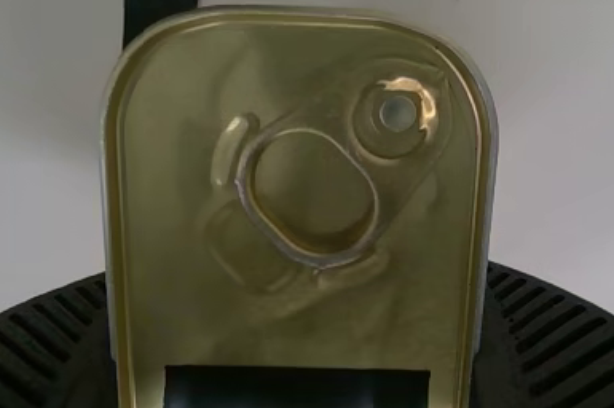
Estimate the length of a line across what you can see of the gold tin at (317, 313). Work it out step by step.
Real span ~ 5.3 cm
Edges: (110, 313), (480, 313)
Span in the image = 480 - 110 = 370 px
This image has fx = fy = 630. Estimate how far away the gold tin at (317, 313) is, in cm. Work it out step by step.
Depth = focal length * real span / span in the image = 630 * 5.3 / 370 = 9.0 cm
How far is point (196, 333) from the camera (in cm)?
8.9
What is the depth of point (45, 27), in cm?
16.3
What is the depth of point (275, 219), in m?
0.087
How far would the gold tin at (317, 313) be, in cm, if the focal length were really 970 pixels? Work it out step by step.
Depth = focal length * real span / span in the image = 970 * 5.3 / 370 = 13.9 cm
